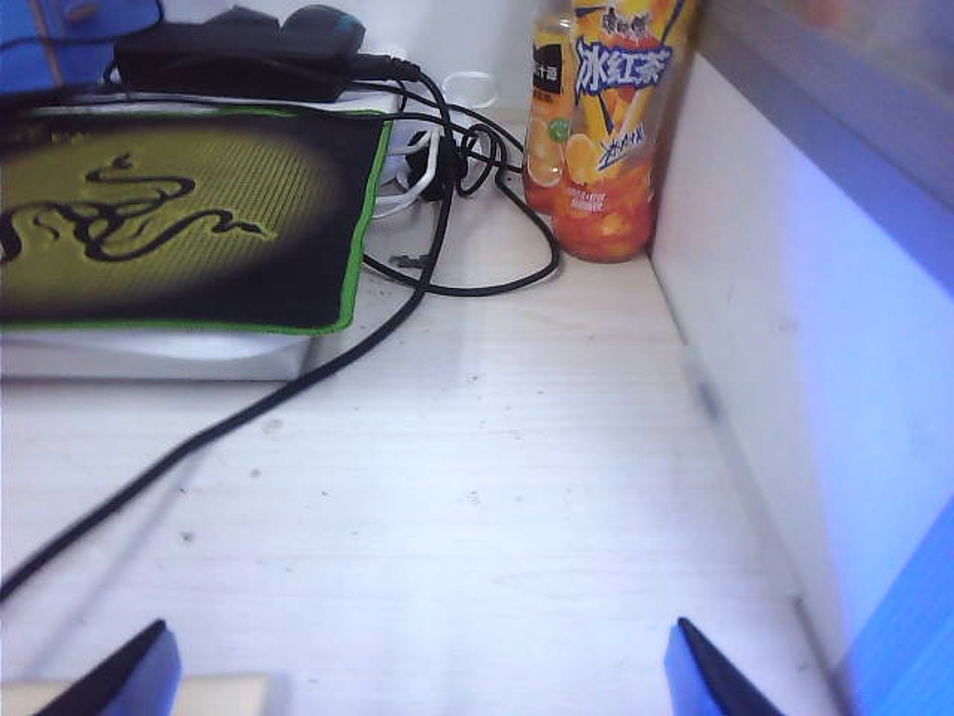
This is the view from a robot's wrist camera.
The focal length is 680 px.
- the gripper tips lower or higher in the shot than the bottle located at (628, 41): Lower
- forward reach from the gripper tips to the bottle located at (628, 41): 335 mm
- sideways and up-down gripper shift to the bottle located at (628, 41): Right: 78 mm, then up: 35 mm
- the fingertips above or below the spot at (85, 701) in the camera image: Above
